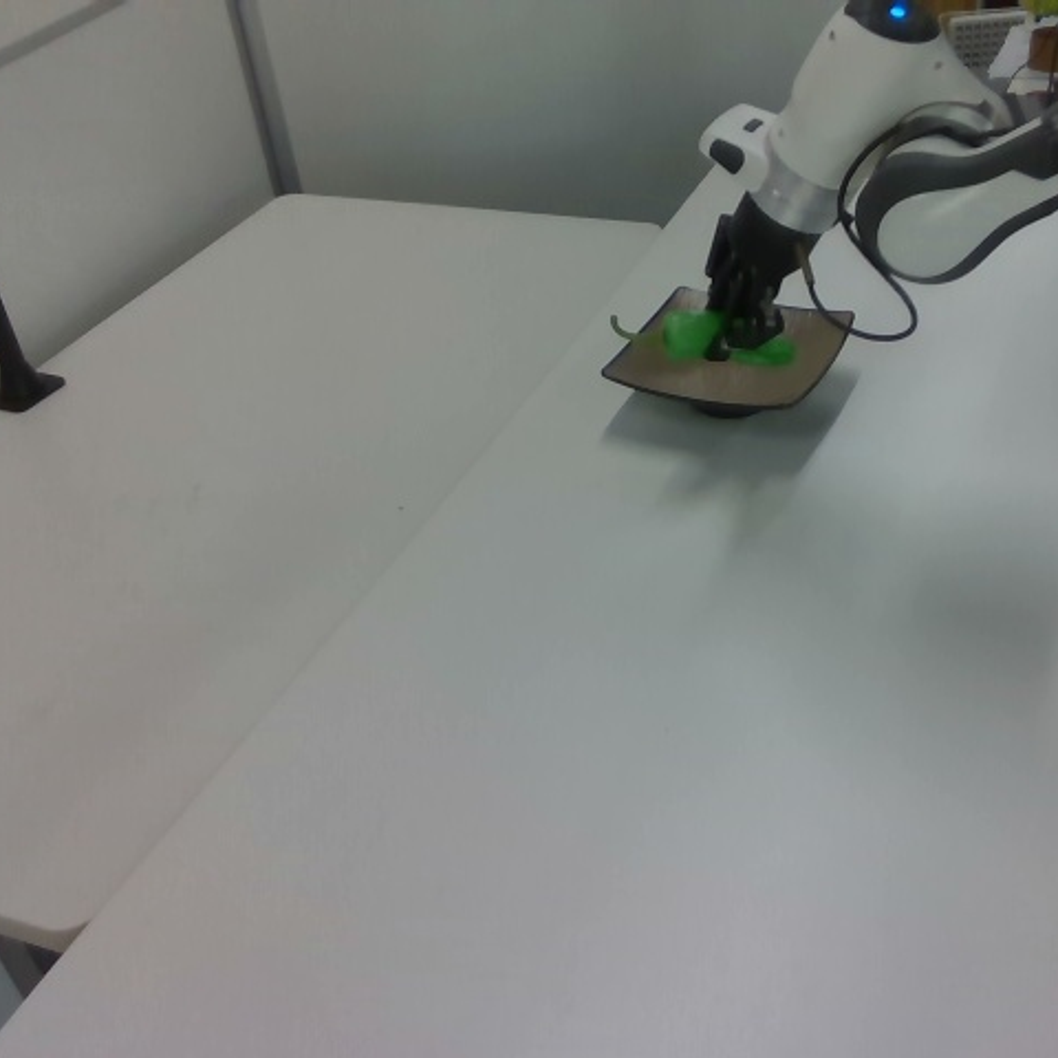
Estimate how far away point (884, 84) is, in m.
0.983
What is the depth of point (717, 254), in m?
1.224
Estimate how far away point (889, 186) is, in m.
0.959
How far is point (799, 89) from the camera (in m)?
1.025
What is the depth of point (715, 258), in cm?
122.7
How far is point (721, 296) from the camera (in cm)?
123.6
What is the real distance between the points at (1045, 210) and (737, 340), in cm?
31.9
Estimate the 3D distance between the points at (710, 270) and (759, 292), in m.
0.098
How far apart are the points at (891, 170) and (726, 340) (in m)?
0.282
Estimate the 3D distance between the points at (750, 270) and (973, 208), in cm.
26.1
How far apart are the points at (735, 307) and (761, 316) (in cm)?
4.6
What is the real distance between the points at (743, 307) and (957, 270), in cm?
25.2
